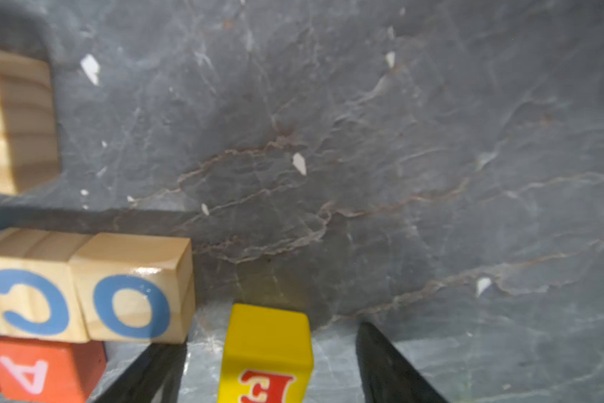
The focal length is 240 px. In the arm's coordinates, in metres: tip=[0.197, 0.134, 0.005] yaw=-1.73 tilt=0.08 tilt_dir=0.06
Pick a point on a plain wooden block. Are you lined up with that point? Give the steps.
Plain wooden block: at (18, 268)
Spot straight below the gripper: (276, 333)
Error right in the image ≈ -0.072 m
Error up in the image ≈ 0.039 m
Image right, in the arm's axes = (cos(yaw), sin(yaw)) = (cos(-1.73), sin(-1.73)) = (-0.159, -0.987)
Image up, in the arm's axes = (-sin(yaw), cos(yaw)) = (0.987, -0.159)
Move = error right × image right + error up × image up = -0.072 × (-0.159, -0.987) + 0.039 × (0.987, -0.159) = (0.050, 0.065) m
Goal = tip + move = (0.197, 0.134) + (0.050, 0.065) = (0.247, 0.199) m
Distance to move = √(0.050² + 0.065²) = 0.082 m
Lined up (within 0.02 m)? 0.082 ≥ 0.02, so no
